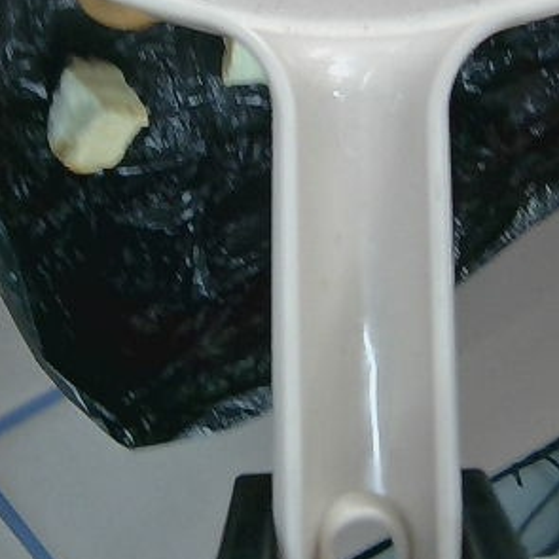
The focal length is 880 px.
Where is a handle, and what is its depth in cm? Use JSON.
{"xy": [360, 256], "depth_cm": 14.7}
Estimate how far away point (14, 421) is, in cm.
53.3
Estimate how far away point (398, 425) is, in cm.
14.1
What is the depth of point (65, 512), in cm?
55.7
